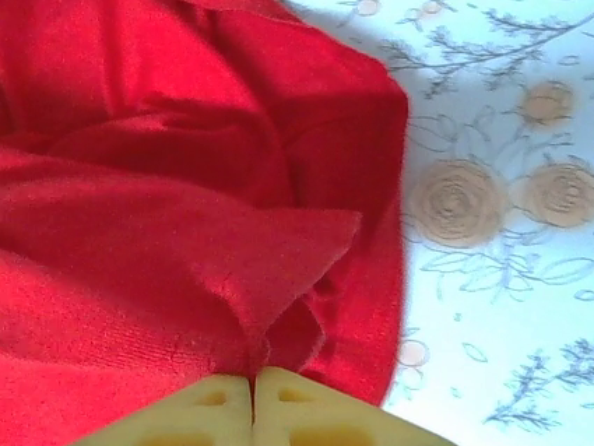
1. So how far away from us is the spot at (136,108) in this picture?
~10.9 in
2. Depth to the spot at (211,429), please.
~2.8 in
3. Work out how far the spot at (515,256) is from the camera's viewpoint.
~9.1 in
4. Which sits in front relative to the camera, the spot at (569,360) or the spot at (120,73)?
the spot at (569,360)
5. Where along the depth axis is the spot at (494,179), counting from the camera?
~9.3 in
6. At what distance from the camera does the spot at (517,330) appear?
~8.9 in
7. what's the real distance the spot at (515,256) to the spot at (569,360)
~1.7 in
